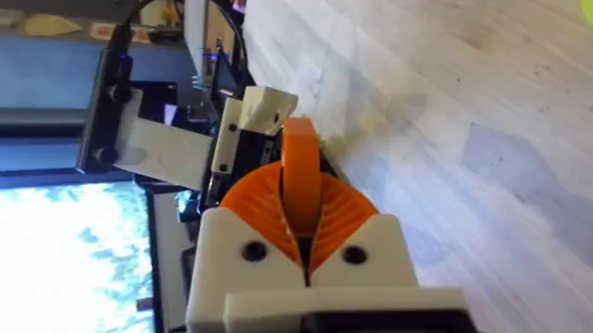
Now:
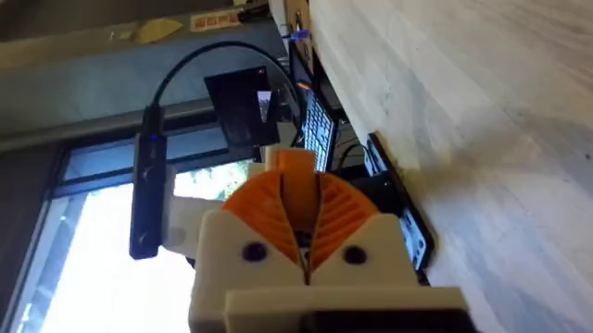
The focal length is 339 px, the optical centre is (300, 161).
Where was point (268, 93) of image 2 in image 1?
[174, 107]
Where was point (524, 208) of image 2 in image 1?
[420, 132]
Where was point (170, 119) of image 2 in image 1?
[45, 126]
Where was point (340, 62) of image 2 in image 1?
[272, 64]
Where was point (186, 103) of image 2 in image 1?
[70, 111]
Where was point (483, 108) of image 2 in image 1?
[397, 70]
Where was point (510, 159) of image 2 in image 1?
[413, 100]
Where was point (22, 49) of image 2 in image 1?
out of view
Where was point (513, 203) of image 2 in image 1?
[413, 131]
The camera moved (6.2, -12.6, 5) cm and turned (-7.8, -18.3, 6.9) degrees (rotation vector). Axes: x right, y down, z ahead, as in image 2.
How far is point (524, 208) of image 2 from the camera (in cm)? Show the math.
Match in image 1: (420, 132)
Lens distortion: small
Corrected for the turn = (420, 132) rotated by (7.8, 18.3, -6.9) degrees = (560, 49)
Shift in y = 49 − 208 = -159 px
Pixels from centre = 49 − 161 = -112 px
Depth = (focal length × move down − pixels from centre × move ahead) / shift = (339 × (-12.6) − (-112) × 5) / (-159) = (-4271.4 − (-560)) / (-159) = -3711.4 / (-159) = 23.3 cm
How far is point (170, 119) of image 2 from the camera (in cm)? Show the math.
Match in image 1: (45, 126)
Lens distortion: small
Corrected for the turn = (45, 126) rotated by (7.8, 18.3, -6.9) degrees = (179, 108)
Shift in y = 108 − 119 = -11 px
Pixels from centre = 108 − 161 = -53 px
Depth = (focal length × move down − pixels from centre × move ahead) / shift = (339 × (-12.6) − (-53) × 5) / (-11) = (-4271.4 − (-265)) / (-11) = -4006.4 / (-11) = 364.2 cm
